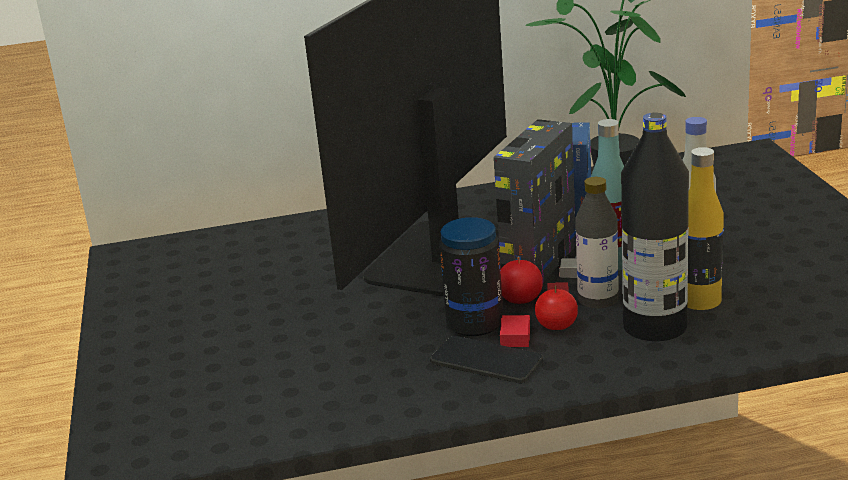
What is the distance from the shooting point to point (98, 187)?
218.2cm

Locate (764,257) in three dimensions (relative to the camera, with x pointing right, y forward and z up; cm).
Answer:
(52.0, 186.1, -2.7)

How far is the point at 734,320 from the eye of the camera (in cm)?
170.3

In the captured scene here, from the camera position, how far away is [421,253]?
6.395 feet

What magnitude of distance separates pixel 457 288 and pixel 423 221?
0.382 m

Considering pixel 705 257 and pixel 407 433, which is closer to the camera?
pixel 407 433

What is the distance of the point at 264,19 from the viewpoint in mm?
2115

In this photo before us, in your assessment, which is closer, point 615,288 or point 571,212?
point 615,288

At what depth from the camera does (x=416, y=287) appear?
1.850 metres

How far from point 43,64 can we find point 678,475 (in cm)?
404.0

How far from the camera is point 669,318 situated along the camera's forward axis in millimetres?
1656

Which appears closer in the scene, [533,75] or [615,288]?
[615,288]

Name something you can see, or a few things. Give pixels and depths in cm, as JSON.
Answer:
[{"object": "charger", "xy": [568, 268], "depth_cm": 184.8}, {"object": "bottle", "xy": [597, 247], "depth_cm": 172.1}]

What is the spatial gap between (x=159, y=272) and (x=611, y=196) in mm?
742

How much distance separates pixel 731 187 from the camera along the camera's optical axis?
209.8 centimetres

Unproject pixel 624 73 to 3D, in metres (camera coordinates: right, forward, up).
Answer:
(0.336, 2.045, 0.279)

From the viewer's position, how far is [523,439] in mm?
2603

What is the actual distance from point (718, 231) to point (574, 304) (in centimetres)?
22.3
